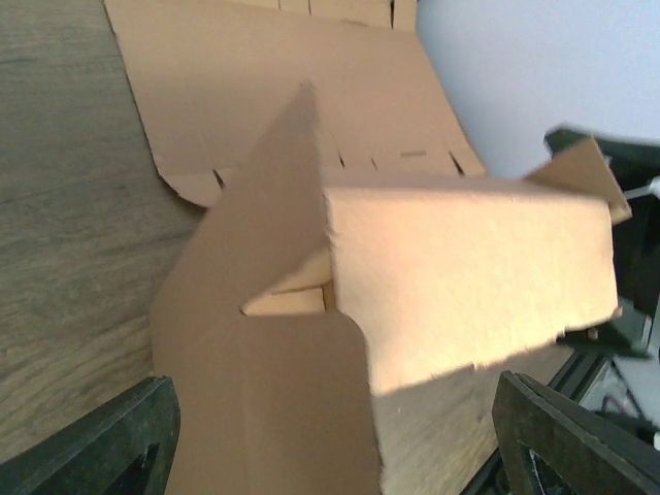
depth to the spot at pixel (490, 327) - 14.6 cm
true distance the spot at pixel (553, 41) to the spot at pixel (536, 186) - 59.2 cm
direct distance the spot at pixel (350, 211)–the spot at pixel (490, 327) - 7.2 cm
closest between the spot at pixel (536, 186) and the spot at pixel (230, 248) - The spot at pixel (230, 248)
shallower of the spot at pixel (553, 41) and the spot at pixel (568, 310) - The spot at pixel (568, 310)
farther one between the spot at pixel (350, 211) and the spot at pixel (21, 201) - The spot at pixel (21, 201)
